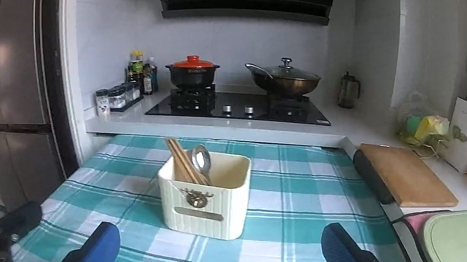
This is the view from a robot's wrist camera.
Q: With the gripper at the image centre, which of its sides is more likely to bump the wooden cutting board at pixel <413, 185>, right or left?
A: right
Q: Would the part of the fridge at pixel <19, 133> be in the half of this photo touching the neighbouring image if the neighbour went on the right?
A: no
